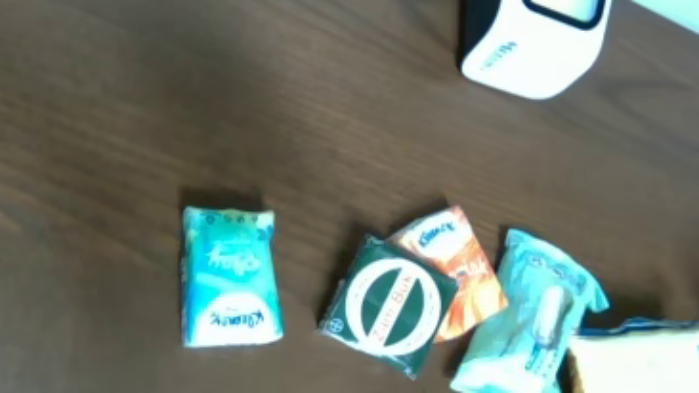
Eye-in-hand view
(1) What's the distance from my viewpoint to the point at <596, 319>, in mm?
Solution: 473
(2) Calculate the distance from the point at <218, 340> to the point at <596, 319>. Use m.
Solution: 0.296
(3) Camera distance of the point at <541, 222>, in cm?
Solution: 47.7
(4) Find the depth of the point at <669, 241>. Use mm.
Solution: 532
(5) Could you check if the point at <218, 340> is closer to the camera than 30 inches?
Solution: yes
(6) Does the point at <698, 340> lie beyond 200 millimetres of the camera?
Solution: yes
